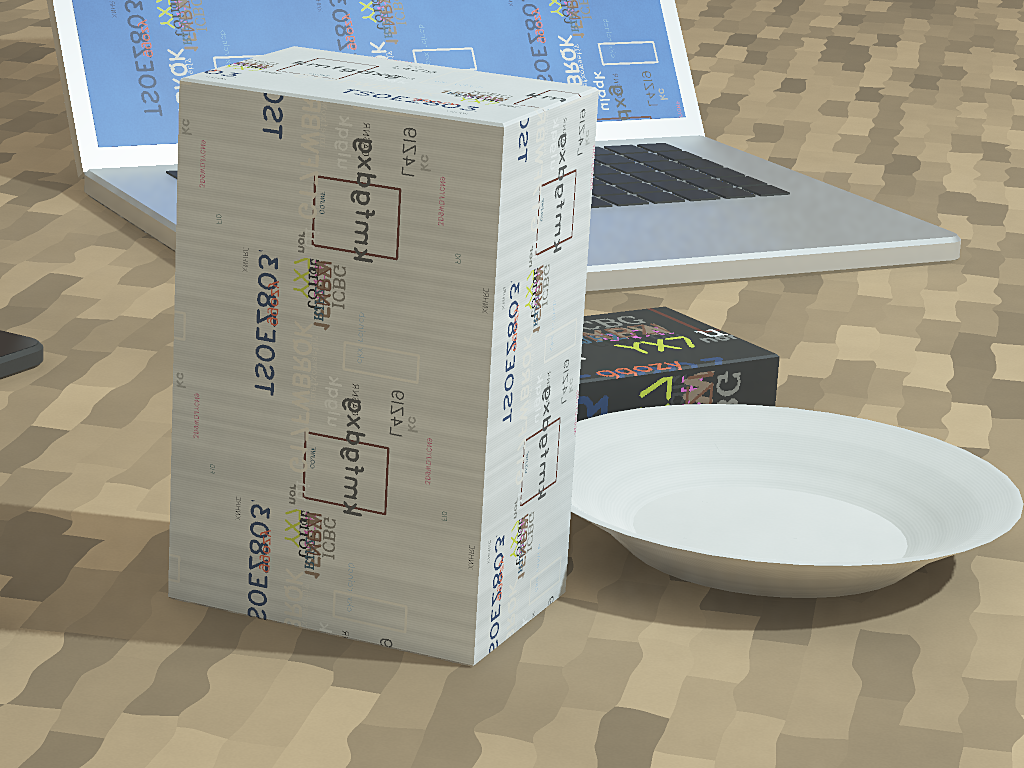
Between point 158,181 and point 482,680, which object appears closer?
point 482,680

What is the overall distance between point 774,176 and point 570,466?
546 millimetres

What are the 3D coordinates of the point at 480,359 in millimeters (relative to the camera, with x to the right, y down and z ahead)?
(-8, -6, 712)

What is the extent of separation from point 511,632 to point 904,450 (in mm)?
184

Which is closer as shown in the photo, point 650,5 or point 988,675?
point 988,675

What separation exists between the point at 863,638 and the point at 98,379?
12.66 inches

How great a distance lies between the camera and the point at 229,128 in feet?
2.379

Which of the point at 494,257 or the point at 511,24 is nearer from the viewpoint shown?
the point at 494,257

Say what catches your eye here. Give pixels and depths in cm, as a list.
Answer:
- box (378,346): 72.3 cm

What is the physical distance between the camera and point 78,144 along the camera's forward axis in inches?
48.52

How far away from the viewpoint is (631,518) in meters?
0.845

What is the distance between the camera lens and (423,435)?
0.724 m

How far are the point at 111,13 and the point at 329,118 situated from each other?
56.9 cm

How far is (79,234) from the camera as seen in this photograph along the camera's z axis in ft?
3.821

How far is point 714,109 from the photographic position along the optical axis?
4.969ft

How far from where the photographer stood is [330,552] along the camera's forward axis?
74.5 cm

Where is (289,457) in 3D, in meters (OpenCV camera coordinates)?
(-0.060, 0.020, 0.743)

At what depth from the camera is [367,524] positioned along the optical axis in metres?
0.738
